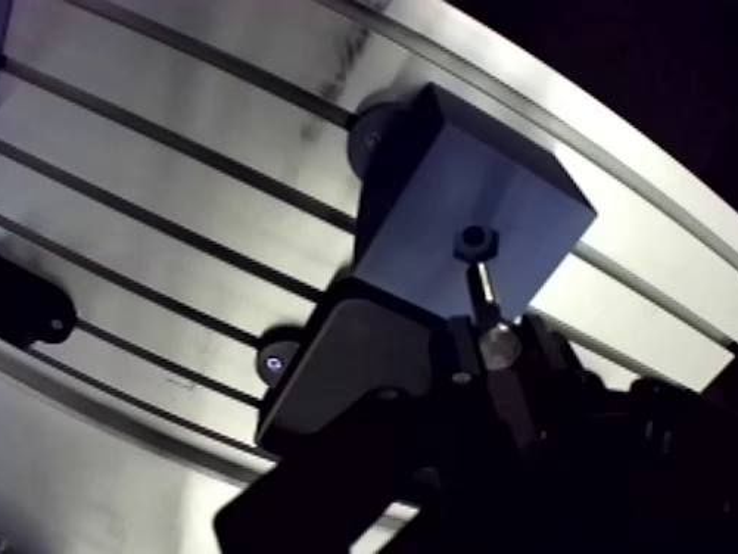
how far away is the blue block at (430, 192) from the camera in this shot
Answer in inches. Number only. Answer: 8.4
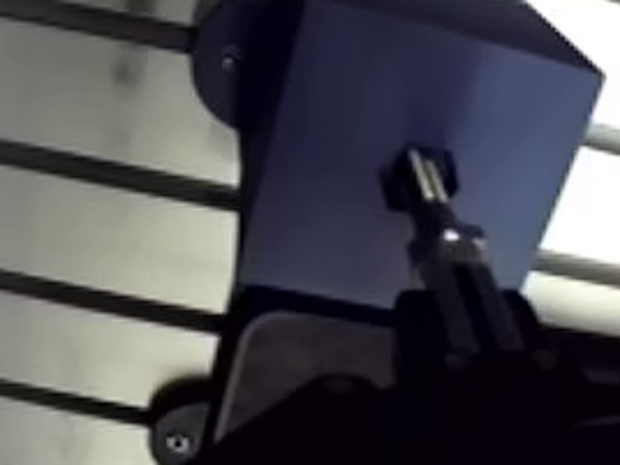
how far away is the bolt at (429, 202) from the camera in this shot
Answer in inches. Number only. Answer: 7.7
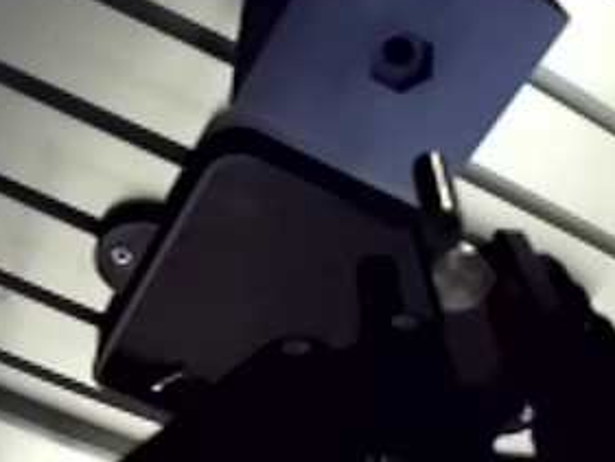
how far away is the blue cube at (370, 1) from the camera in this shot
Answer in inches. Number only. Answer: 9.0
